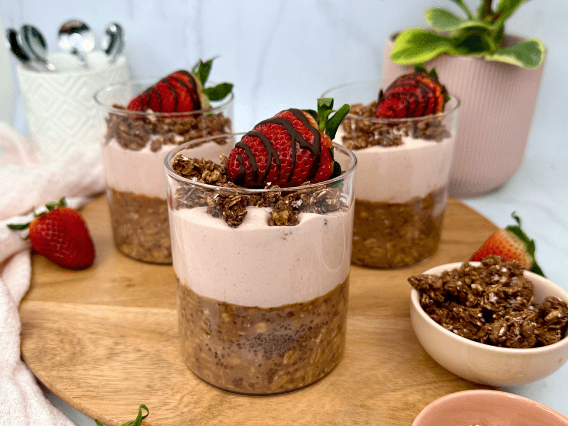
Query: Is the metal spoon @ [76, 39] out past 1000 mm from the camera? (yes/no)
Result: no
Query: Is the layered dessert in glass @ [259, 274] out past 810 mm from the camera? (yes/no)
Result: no
Query: Is the whole strawberry @ [288, 148] out past 300 mm from the camera? (yes/no)
Result: yes
Query: Is the point at [171, 165] out past 600 mm from the camera? (yes/no)
Result: no
